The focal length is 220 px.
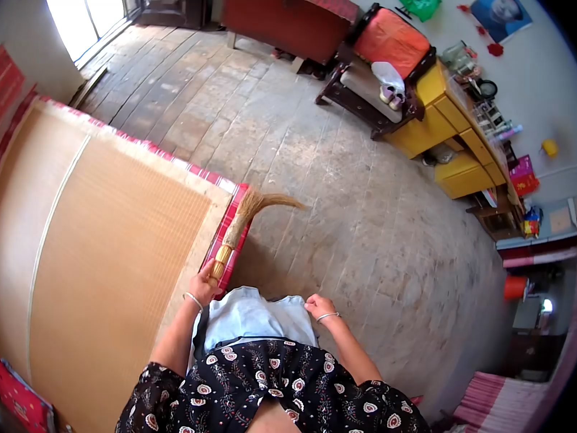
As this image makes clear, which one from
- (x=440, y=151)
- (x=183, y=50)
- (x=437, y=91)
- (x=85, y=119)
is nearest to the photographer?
(x=85, y=119)

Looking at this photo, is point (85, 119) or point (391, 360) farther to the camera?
point (391, 360)

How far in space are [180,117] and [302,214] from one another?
42.03 inches

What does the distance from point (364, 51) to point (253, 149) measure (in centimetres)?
120.8

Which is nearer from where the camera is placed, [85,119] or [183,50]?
[85,119]

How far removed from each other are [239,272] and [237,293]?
0.680 metres

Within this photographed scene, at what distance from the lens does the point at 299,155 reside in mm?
1506

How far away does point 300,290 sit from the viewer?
138.1cm

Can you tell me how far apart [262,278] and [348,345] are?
940mm

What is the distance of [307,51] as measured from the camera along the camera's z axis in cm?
149.0

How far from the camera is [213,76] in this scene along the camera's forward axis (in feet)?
4.566

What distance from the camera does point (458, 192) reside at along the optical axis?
2.020m

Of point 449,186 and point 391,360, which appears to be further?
point 449,186

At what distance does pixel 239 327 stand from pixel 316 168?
4.283ft

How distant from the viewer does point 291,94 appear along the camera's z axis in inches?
62.43

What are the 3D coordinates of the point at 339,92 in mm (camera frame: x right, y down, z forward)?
(390, -905, 1431)

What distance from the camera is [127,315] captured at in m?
0.641

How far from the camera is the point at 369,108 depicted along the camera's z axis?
143.6cm

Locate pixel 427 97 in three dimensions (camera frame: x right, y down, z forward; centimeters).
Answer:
(106.5, -87.8, 125.2)

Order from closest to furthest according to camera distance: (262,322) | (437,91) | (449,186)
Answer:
(262,322) → (437,91) → (449,186)

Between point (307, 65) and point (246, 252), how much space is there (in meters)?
1.526

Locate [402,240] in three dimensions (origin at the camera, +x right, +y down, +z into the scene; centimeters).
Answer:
(97.8, 19.9, 172.3)

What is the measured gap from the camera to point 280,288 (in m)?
1.341
